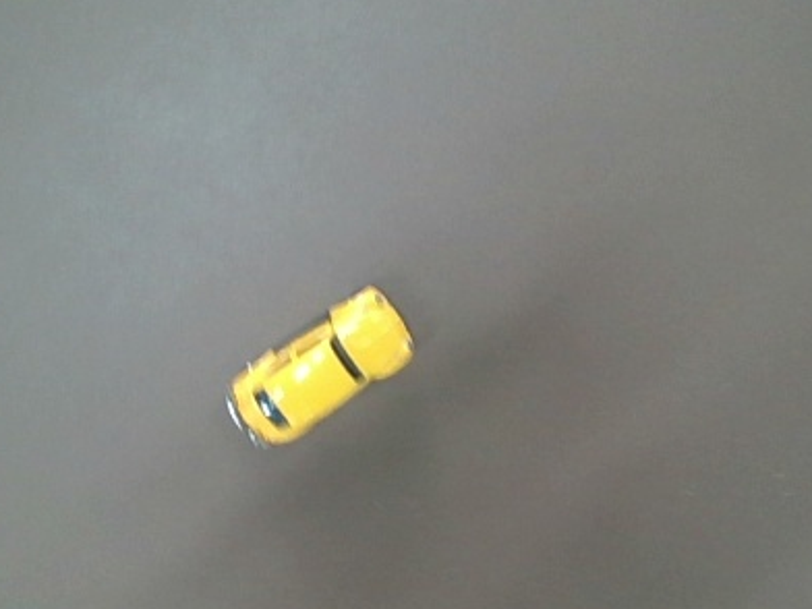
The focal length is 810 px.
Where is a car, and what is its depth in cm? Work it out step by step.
Location: (324, 365)
Opposite edges: (238, 423), (400, 316)
Apparent size = sqrt((400 - 238)**2 + (423 - 316)**2) = 194 px
Real size ~ 11.1 cm
Distance = focal length * real size / apparent size = 810 * 11.1 / 194 = 46.3 cm
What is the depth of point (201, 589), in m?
0.489
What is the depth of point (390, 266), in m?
0.464
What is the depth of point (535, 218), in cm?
46.9
